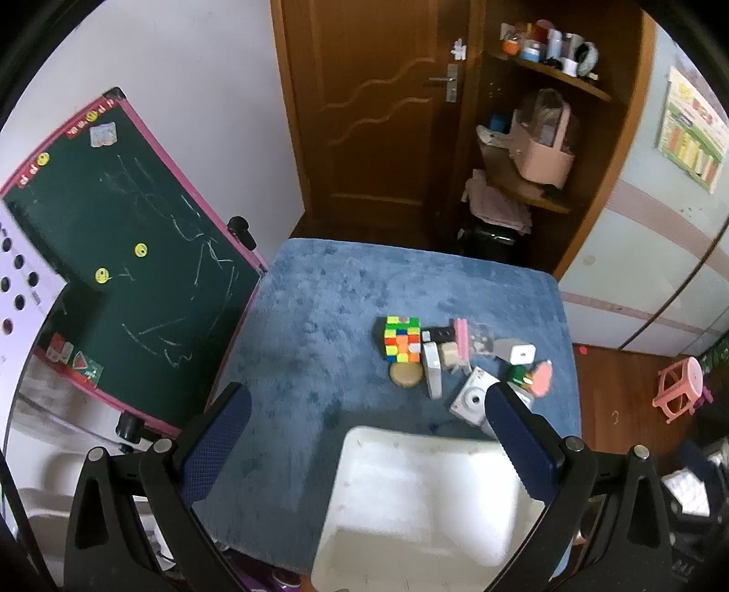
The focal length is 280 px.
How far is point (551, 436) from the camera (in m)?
0.07
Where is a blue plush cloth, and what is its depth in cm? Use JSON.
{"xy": [307, 350], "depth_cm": 47.5}
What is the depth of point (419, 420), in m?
0.40
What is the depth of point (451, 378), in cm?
43.6
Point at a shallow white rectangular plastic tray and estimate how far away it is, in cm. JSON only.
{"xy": [423, 512], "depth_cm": 31.5}
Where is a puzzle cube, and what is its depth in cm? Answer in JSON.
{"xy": [401, 336], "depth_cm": 41.5}
